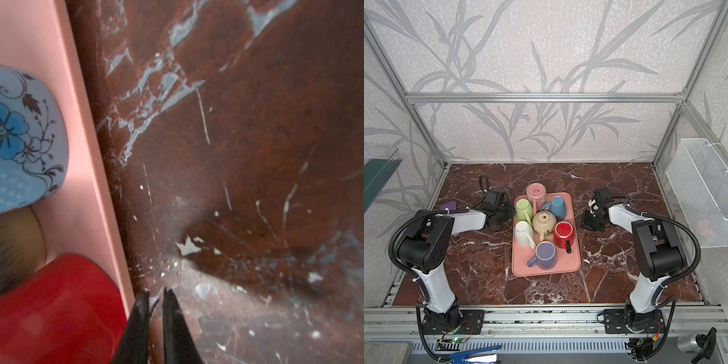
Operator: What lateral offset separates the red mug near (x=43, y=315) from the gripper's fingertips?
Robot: Close to 5.7 cm left.
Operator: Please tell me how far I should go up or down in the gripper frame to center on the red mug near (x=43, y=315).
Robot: 2.0 cm down.
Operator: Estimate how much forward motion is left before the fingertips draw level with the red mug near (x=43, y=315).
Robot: 0.7 cm or so.
